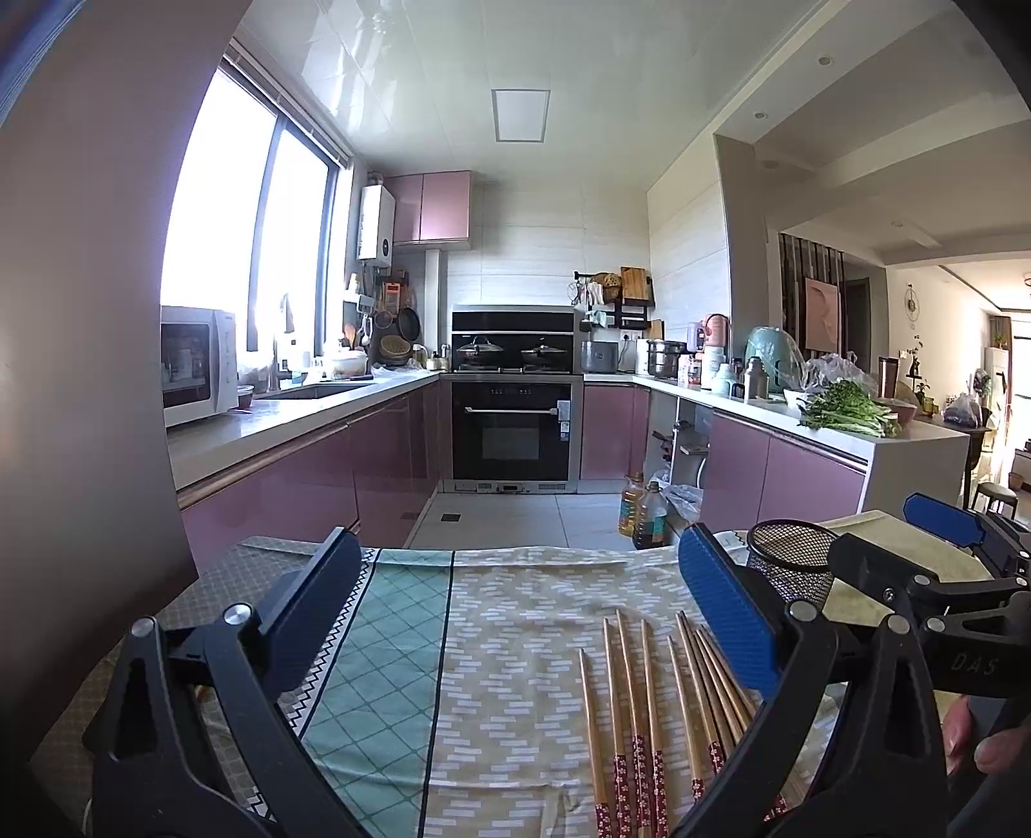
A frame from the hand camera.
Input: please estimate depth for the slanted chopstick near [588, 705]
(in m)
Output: 0.21 m.
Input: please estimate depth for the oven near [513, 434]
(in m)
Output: 2.51 m.
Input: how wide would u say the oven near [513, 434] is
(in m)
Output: 0.83 m.
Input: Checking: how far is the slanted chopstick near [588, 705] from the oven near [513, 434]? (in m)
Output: 2.31 m.
